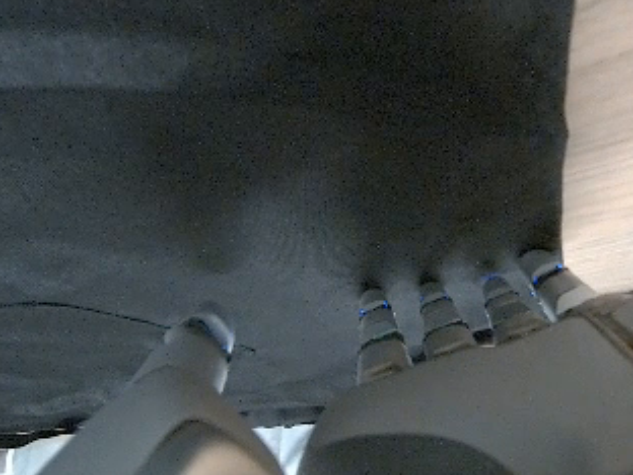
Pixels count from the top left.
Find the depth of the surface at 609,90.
Approximately 3.8 inches.
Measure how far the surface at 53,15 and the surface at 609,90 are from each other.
Approximately 4.3 inches.
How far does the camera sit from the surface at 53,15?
Approximately 2.9 inches.
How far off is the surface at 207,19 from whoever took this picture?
Approximately 2.9 inches.
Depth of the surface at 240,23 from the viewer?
Approximately 2.9 inches.
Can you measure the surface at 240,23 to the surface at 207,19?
Approximately 0.2 inches.
